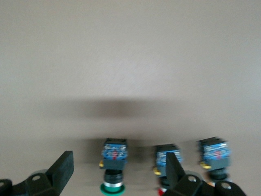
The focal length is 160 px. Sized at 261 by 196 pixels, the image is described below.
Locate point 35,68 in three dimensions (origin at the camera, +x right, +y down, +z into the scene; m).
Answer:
(-0.151, -0.048, 0.246)

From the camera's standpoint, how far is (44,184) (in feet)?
0.327

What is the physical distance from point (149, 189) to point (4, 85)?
291 mm

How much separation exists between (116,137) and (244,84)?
23.1 centimetres

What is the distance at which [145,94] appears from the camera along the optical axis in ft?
0.839

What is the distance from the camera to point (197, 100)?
260 millimetres

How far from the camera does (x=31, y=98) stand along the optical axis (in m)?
0.248

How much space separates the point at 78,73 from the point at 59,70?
30mm

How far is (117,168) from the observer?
23.3cm

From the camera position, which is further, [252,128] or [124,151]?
[252,128]

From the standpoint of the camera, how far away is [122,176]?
0.803ft

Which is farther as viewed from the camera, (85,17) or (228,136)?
(228,136)

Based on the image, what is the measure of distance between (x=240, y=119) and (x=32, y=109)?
0.344 m

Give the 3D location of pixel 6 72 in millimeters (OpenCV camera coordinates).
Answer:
(-195, -41, 245)

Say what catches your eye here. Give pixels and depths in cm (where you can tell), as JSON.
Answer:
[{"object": "red cap", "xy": [161, 191]}, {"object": "button", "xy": [114, 165], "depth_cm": 23.3}]

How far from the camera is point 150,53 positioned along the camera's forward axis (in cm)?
25.2

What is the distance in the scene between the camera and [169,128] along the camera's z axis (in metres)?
0.261
